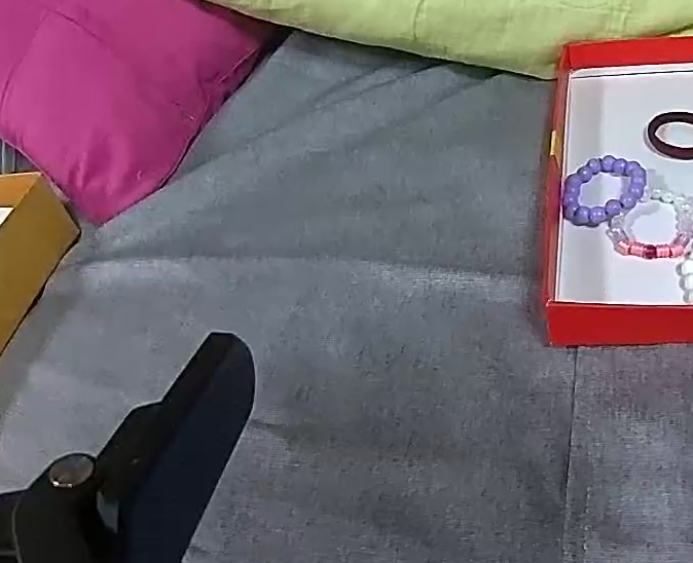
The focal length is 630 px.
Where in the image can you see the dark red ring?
[682, 134]

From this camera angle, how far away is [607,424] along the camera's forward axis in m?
0.25

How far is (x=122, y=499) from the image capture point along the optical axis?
0.08 m

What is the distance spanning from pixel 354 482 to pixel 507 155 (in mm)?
242

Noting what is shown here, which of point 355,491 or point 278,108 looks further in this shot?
point 278,108

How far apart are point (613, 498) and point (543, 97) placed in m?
0.32

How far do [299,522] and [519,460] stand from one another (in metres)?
0.10

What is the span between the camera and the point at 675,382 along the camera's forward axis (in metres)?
0.25

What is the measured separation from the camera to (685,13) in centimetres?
39.3

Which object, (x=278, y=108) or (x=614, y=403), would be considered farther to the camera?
(x=278, y=108)

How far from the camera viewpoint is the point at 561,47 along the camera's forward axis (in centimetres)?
43.2

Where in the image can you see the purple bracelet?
(604,189)

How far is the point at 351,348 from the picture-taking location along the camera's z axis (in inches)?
12.89

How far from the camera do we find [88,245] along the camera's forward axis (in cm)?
46.0

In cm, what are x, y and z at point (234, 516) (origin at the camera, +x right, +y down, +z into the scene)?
(-5.5, 10.9, 27.8)

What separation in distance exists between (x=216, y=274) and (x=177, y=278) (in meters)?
0.03

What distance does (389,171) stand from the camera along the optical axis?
425 mm

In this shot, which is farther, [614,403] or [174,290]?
[174,290]

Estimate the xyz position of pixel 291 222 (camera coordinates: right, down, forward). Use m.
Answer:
(-0.036, -0.038, 0.415)

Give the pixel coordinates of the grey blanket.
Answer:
(372,440)
